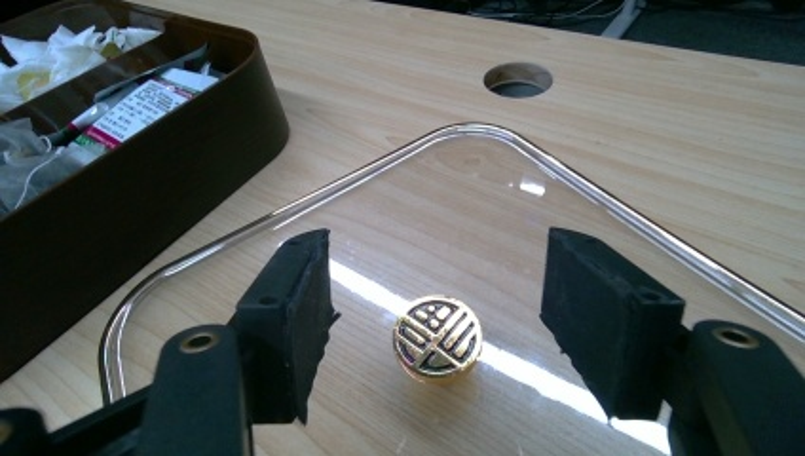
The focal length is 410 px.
<question>Planning a pinch grasp on the gold knob: how wide is it?</question>
<answer>1.2 inches</answer>
<question>What's the camera's distance to the gold knob?</question>
<answer>6.0 inches</answer>
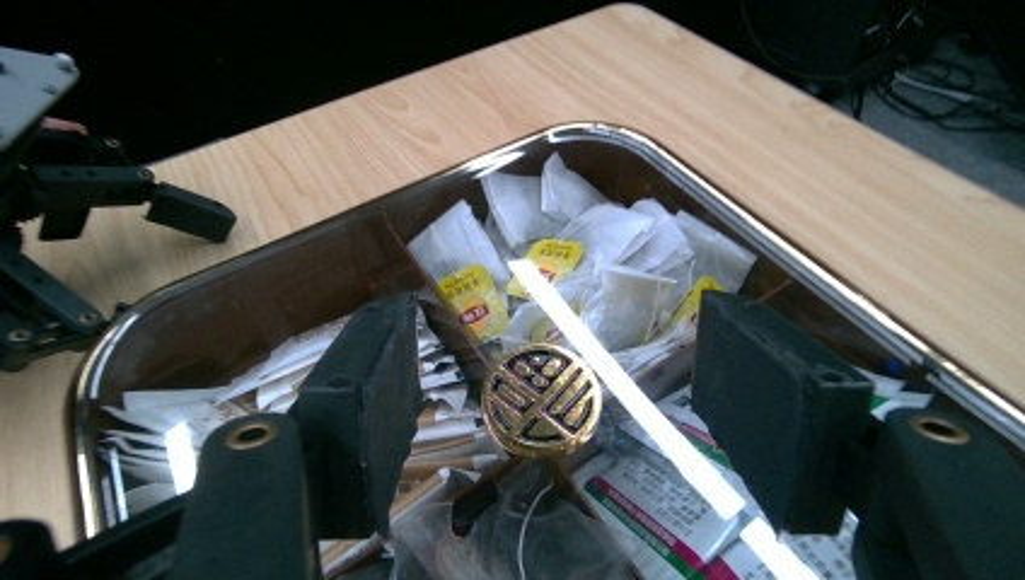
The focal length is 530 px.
<question>Planning a pinch grasp on the round gold-and-black disc: how wide is it?</question>
<answer>1.2 inches</answer>
<question>What's the camera's distance to the round gold-and-black disc?</question>
<answer>5.7 inches</answer>
